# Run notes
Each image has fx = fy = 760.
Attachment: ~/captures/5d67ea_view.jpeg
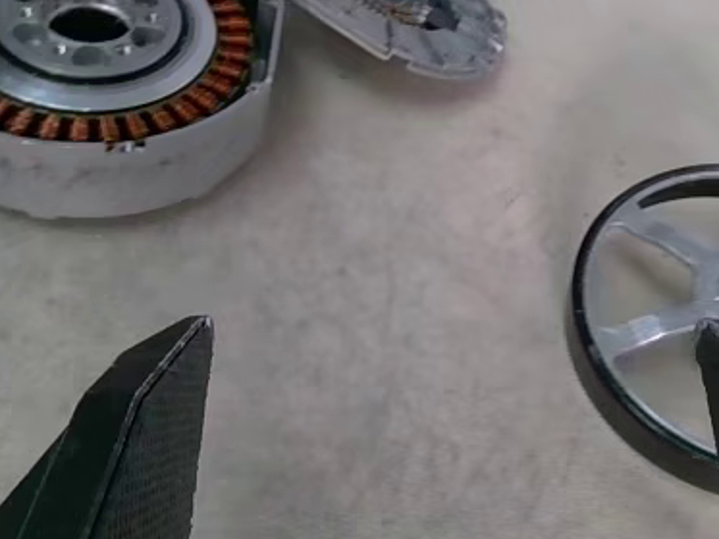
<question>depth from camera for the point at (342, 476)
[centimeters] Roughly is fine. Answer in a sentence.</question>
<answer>The distance from the camera to the point at (342, 476) is 15 cm.</answer>
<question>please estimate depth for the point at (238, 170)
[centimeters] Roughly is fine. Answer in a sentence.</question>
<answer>The camera sees the point at (238, 170) at a depth of 18 cm.</answer>
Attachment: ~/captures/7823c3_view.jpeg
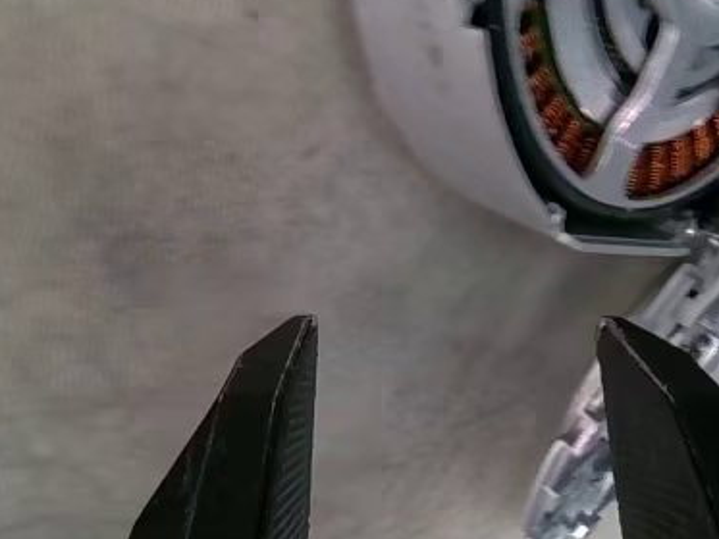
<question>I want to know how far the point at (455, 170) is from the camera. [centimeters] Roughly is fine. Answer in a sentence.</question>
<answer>The point at (455, 170) appears at a camera distance of 11 cm.</answer>
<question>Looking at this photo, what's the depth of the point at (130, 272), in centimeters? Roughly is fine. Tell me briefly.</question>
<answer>The point at (130, 272) sits 10 cm from the camera.</answer>
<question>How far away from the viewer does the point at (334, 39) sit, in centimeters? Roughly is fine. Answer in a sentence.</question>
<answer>The point at (334, 39) lies at roughly 10 cm from the camera.</answer>
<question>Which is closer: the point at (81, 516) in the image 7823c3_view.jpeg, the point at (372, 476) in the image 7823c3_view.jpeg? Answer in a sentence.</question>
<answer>When the point at (81, 516) in the image 7823c3_view.jpeg and the point at (372, 476) in the image 7823c3_view.jpeg are compared by distance to the camera, the closer is the point at (81, 516) in the image 7823c3_view.jpeg.</answer>
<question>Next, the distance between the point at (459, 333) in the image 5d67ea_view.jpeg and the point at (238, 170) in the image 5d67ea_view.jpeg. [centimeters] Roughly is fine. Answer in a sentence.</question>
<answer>A string stretched from the point at (459, 333) in the image 5d67ea_view.jpeg to the point at (238, 170) in the image 5d67ea_view.jpeg would measure 7 cm.</answer>
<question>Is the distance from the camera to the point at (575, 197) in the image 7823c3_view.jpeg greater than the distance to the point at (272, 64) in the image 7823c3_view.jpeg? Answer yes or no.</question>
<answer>yes</answer>
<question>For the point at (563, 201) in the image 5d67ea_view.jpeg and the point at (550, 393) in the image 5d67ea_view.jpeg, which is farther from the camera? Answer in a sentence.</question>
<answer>Between the point at (563, 201) in the image 5d67ea_view.jpeg and the point at (550, 393) in the image 5d67ea_view.jpeg, the greater distance from the camera belongs to the point at (563, 201) in the image 5d67ea_view.jpeg.</answer>
